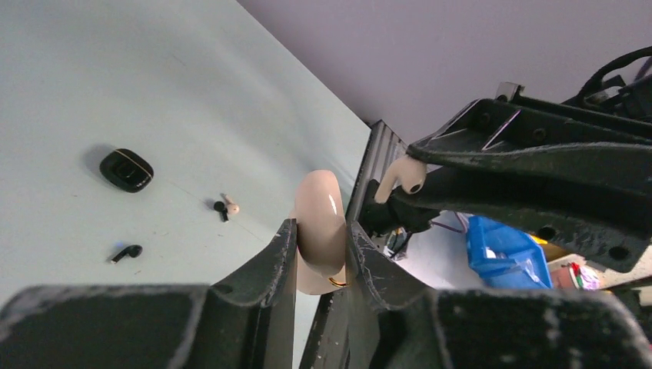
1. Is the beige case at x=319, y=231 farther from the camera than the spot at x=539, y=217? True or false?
false
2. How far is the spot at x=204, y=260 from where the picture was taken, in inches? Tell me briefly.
Seen from the camera, the spot at x=204, y=260 lies at a depth of 16.7 inches.
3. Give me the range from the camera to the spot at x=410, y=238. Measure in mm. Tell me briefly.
The camera is separated from the spot at x=410, y=238 by 744 millimetres.
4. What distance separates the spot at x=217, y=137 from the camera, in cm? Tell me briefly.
The spot at x=217, y=137 lies at roughly 51.6 centimetres from the camera.
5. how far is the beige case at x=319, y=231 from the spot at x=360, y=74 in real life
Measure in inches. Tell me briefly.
The distance from the spot at x=360, y=74 to the beige case at x=319, y=231 is 28.3 inches.
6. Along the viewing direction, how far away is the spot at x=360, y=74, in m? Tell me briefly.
The range from the camera to the spot at x=360, y=74 is 0.794 metres.
